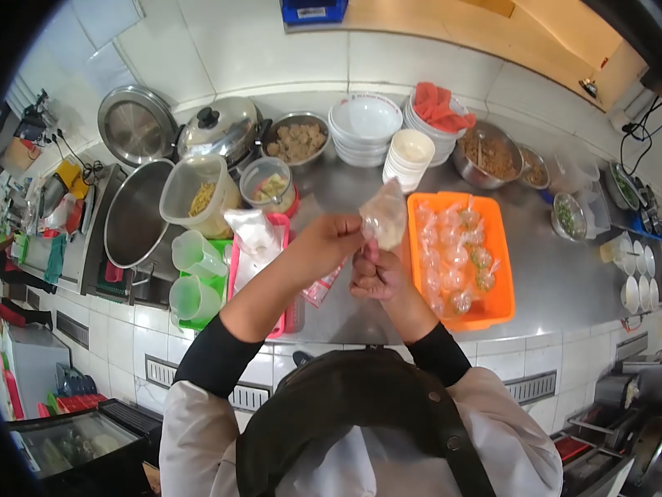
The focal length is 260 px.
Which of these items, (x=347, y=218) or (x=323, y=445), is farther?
(x=347, y=218)

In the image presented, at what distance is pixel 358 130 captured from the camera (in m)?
0.598

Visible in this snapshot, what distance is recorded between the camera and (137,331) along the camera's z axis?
5.097 feet

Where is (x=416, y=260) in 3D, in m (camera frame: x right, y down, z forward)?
(0.174, 0.024, 0.496)

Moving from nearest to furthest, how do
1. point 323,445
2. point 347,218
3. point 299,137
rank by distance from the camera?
point 323,445 → point 347,218 → point 299,137

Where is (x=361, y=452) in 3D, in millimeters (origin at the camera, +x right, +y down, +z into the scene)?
(21, 172, 163)

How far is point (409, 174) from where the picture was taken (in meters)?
0.528

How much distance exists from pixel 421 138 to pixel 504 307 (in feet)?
1.409

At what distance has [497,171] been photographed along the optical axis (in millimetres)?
566

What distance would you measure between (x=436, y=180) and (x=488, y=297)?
36.8 centimetres

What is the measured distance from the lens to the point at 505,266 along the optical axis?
0.486 meters

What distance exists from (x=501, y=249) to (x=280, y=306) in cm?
51.9

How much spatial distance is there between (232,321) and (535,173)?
0.908 meters

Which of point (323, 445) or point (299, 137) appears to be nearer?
point (323, 445)

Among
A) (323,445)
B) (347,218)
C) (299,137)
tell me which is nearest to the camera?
(323,445)

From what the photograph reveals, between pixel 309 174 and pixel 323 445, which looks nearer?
pixel 323 445

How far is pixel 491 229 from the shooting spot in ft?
1.737

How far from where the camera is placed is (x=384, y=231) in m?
0.287

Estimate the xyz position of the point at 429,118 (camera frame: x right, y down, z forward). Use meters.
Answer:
(0.211, -0.294, 0.483)

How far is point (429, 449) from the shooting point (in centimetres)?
16.1

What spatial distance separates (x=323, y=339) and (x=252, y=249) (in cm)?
27.0

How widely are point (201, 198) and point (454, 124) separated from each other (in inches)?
25.36

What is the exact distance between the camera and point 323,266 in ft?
0.806
